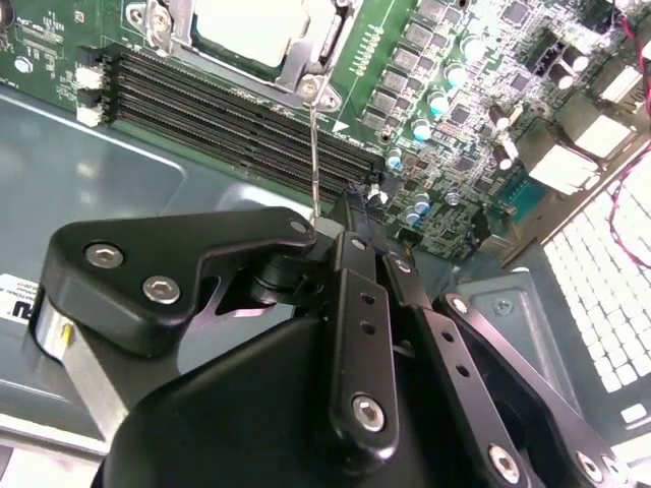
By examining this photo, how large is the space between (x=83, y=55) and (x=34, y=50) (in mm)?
41

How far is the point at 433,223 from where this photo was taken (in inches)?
9.25

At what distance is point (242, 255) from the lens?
95mm

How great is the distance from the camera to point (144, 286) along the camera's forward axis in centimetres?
7.0

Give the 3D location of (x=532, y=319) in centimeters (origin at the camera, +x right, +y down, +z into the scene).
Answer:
(8.8, 3.3, 16.9)

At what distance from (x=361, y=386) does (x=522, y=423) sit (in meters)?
0.049

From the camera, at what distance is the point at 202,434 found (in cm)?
5.5

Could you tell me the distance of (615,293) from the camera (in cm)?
14.6

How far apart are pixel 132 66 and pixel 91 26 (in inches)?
0.91

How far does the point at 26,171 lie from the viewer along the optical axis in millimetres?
179

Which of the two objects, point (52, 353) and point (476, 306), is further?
point (476, 306)

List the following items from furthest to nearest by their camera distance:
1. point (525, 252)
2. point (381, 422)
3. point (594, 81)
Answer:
point (525, 252)
point (594, 81)
point (381, 422)

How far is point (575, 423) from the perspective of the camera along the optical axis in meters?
0.087

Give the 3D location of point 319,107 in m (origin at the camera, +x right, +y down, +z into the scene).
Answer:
(-0.002, -0.065, 0.195)

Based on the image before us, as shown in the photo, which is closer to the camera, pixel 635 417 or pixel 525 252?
pixel 635 417

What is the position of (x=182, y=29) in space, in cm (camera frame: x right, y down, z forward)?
(-6.1, -9.1, 17.2)

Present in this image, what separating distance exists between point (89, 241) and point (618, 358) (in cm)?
16.1

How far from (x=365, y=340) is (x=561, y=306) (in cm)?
12.8

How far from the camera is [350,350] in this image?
0.073 m

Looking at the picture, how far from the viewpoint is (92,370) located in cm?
6.6

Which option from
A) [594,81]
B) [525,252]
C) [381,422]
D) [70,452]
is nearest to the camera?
[381,422]

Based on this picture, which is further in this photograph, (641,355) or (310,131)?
(310,131)

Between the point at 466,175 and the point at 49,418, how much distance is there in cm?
20.2
